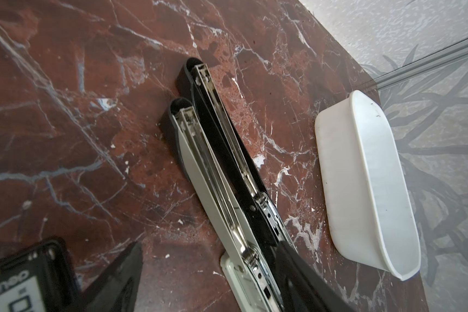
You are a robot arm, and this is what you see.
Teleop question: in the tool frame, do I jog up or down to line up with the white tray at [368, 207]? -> Move the gripper down.
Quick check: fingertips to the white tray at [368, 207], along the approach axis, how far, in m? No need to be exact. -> Still 0.11 metres.
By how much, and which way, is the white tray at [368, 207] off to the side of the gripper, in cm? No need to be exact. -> 20 centimetres to the right or so.
